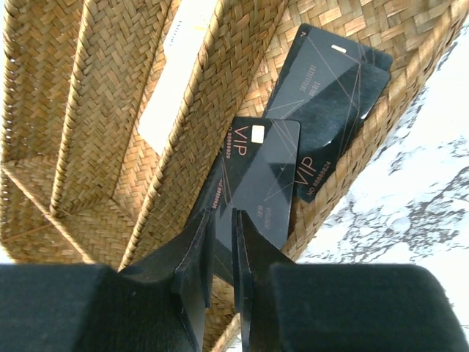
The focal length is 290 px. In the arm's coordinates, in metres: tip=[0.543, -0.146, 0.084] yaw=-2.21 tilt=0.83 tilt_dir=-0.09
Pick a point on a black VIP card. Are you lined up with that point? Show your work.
Black VIP card: pixel (264, 176)
Going straight down, the gripper lands at: (266, 194)
Gap right in the image: about -0.001 m
Gap up in the image: about 0.012 m
Image right, in the arm's axes = (cos(yaw), sin(yaw)) = (cos(-2.21), sin(-2.21)) = (-0.597, -0.803)
Image up, in the arm's axes = (-sin(yaw), cos(yaw)) = (0.803, -0.597)
Move = gap right * image right + gap up * image up = -0.001 * (-0.597, -0.803) + 0.012 * (0.803, -0.597) = (0.010, -0.006) m
Goal = tip + move = (0.543, -0.146) + (0.010, -0.006) = (0.553, -0.152) m
Distance to move = sqrt(0.010^2 + (-0.006)^2) = 0.012 m
Lined up (within 0.02 m)? 0.012 < 0.02, so yes
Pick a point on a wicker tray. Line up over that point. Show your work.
Wicker tray: pixel (88, 147)
Going straight down, the gripper lands at: (266, 194)
Gap right in the image: about -0.133 m
Gap up in the image: about 0.030 m
Image right, in the arm's axes = (cos(yaw), sin(yaw)) = (cos(-2.21), sin(-2.21)) = (-0.597, -0.803)
Image up, in the arm's axes = (-sin(yaw), cos(yaw)) = (0.803, -0.597)
Move = gap right * image right + gap up * image up = -0.133 * (-0.597, -0.803) + 0.030 * (0.803, -0.597) = (0.103, 0.089) m
Goal = tip + move = (0.543, -0.146) + (0.103, 0.089) = (0.646, -0.057) m
Distance to move = sqrt(0.103^2 + 0.089^2) = 0.136 m
Lined up to begin with (within 0.02 m)? 0.136 >= 0.02, so no
